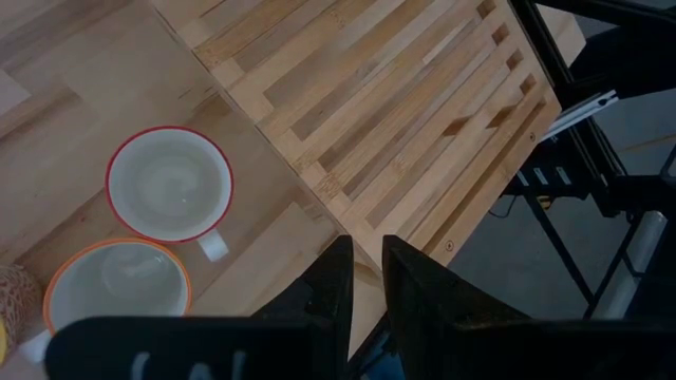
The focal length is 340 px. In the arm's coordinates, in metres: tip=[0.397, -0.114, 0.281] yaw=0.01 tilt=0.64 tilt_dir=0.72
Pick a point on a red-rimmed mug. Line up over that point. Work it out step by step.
Red-rimmed mug: at (170, 188)
Where the gripper would land: (218, 223)
Offset right in the image ≈ -0.047 m
Offset up in the image ≈ 0.034 m
Image right, in the arm's axes = (cos(yaw), sin(yaw)) = (cos(0.01), sin(0.01)) = (1.000, 0.010)
Image up, in the arm's axes = (-sin(yaw), cos(yaw)) = (-0.010, 1.000)
Move = offset right × image right + offset up × image up = -0.047 × (1.000, 0.010) + 0.034 × (-0.010, 1.000) = (-0.047, 0.034) m
Goal = tip + move = (0.397, -0.114) + (-0.047, 0.034) = (0.350, -0.080) m
Length of the move = √((-0.047)² + 0.034²) = 0.058 m
Already lined up (within 0.02 m)? 0.058 ≥ 0.02, so no
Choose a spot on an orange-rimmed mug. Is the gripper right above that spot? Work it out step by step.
Orange-rimmed mug: at (123, 278)
Where the gripper would land: (218, 223)
Offset right in the image ≈ -0.085 m
Offset up in the image ≈ -0.050 m
Image right, in the arm's axes = (cos(yaw), sin(yaw)) = (cos(0.01), sin(0.01)) = (1.000, 0.010)
Image up, in the arm's axes = (-sin(yaw), cos(yaw)) = (-0.010, 1.000)
Move = offset right × image right + offset up × image up = -0.085 × (1.000, 0.010) + (-0.050) × (-0.010, 1.000) = (-0.085, -0.051) m
Goal = tip + move = (0.397, -0.114) + (-0.085, -0.051) = (0.312, -0.165) m
Length of the move = √((-0.085)² + (-0.051)²) = 0.099 m
Lined up (within 0.02 m)? 0.099 ≥ 0.02, so no
